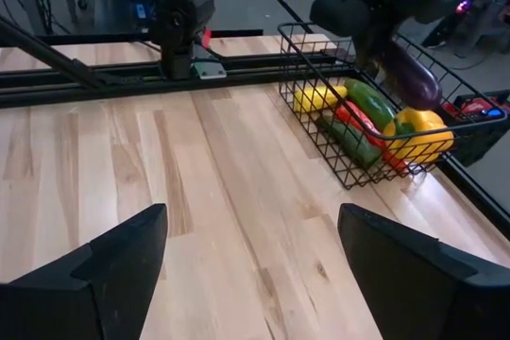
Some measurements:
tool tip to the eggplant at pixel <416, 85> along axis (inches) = 10.9
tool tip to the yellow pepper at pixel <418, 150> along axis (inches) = 12.6
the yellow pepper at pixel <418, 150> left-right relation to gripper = right
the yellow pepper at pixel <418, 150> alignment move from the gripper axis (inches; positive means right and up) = 10.1, -2.9
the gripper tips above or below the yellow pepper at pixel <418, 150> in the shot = below
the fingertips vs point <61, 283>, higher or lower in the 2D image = higher
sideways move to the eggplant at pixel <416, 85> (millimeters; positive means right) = 209
